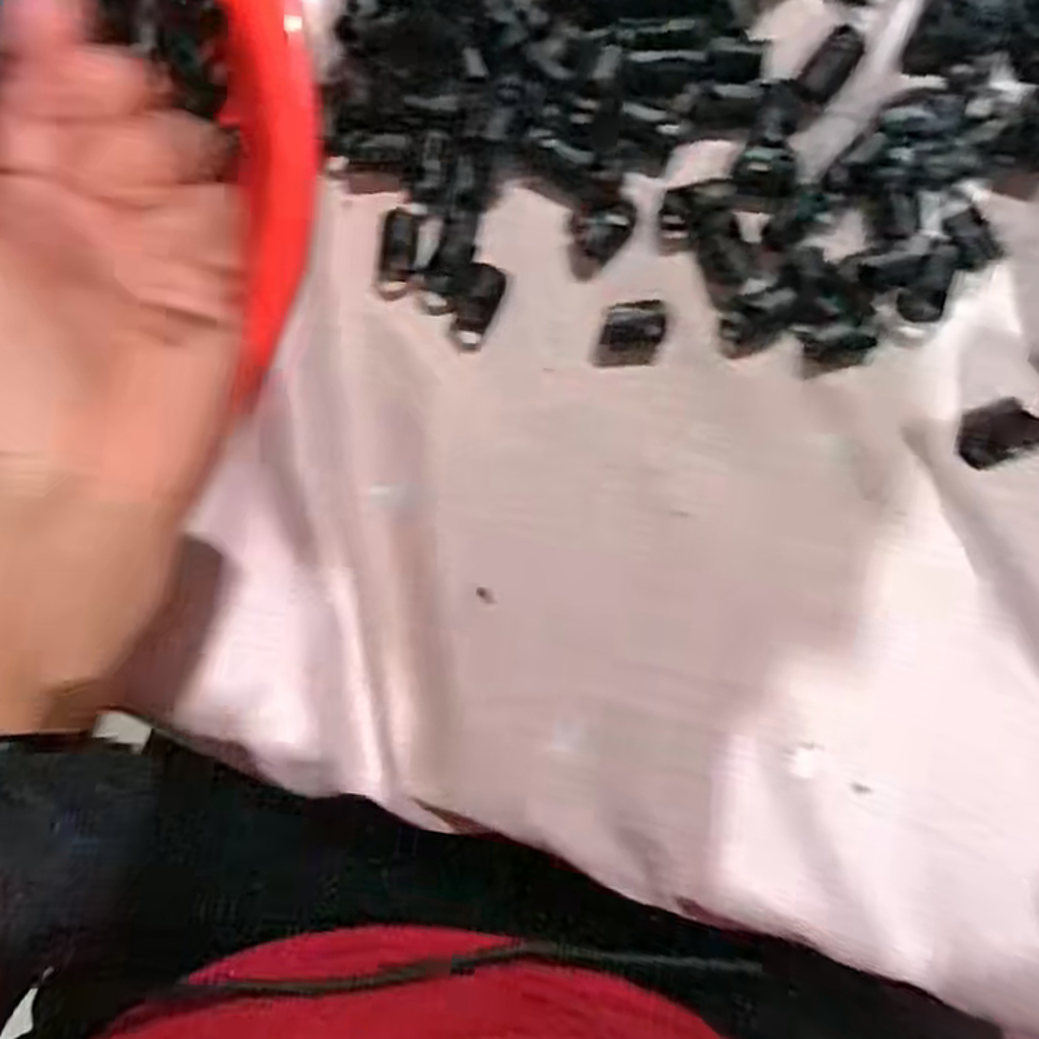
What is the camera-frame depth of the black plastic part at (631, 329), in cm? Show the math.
Edges: (599, 332), (667, 332)
Actual size parallel to the image plane ≈ 2.2 cm
Size in pixels = 667 - 599 = 68 px
Focal length ≈ 910 px
Distance = focal length · actual size / size in pixels = 910 · 2.2 / 68 = 29.4 cm
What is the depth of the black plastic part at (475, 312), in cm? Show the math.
Edges: (492, 265), (458, 346)
Actual size parallel to the image plane ≈ 2.8 cm
Size in pixels = √((492 - 458)² + (346 - 265)²) = 88 px
Distance = focal length · actual size / size in pixels = 910 · 2.8 / 88 = 29.0 cm
